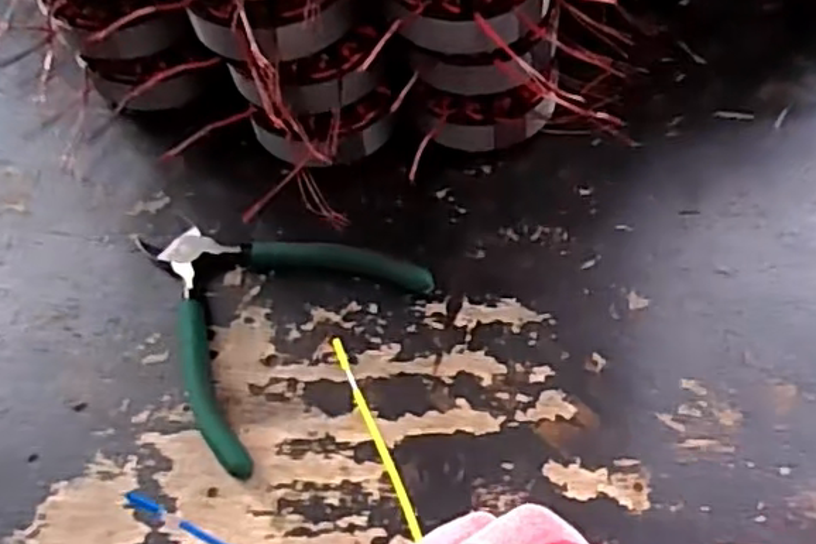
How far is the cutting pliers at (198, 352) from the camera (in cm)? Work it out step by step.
Edge pixels: (167, 271), (429, 271)
Real size across the view ≈ 13.0 cm
Size in pixels = 429 − 167 = 262 px
Focal length ≈ 810 px
Distance from the camera = focal length × real size / size in pixels = 810 × 13.0 / 262 = 40.2 cm
